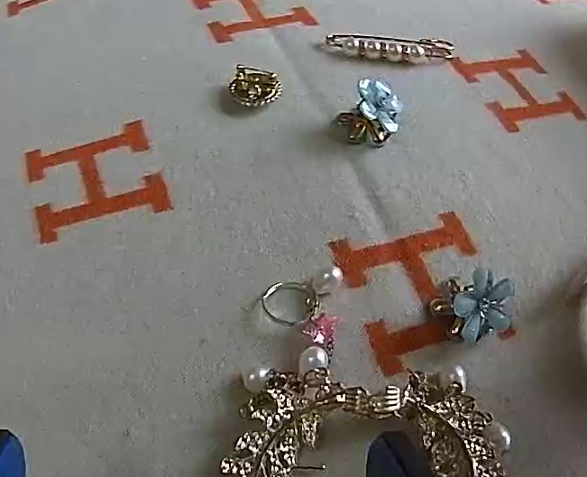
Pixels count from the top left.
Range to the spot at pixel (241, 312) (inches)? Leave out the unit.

6.2

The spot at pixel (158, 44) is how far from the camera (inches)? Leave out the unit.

8.7

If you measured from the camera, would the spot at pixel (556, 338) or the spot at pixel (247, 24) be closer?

spot at pixel (556, 338)

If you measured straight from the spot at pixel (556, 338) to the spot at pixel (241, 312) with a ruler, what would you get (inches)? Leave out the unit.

3.8

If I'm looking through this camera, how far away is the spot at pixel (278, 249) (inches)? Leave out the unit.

6.6

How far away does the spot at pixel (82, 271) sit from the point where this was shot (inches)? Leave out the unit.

6.4

